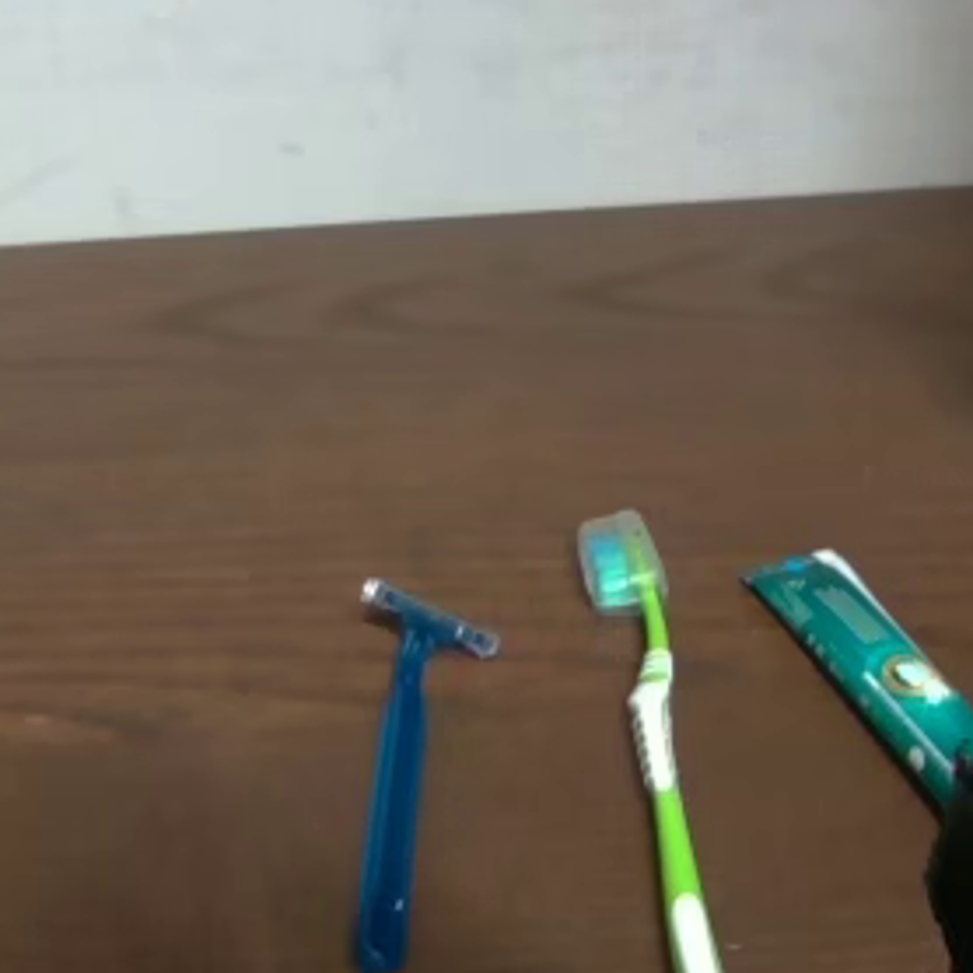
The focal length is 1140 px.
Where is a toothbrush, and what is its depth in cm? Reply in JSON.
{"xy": [621, 565], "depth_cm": 35.9}
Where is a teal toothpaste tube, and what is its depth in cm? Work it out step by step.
Pixel: (925, 722)
Endpoints: (846, 696), (909, 641)
Size in the image = sqrt((909 - 846)^2 + (696 - 641)^2) = 84 px
Physical size ≈ 2.4 cm
Distance from the camera = focal length * physical size / size in the image = 1140 * 2.4 / 84 = 32.6 cm
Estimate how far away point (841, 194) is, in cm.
63.7
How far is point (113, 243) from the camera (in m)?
0.608
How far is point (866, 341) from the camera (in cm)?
50.2
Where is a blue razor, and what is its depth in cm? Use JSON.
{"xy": [435, 631], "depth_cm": 34.9}
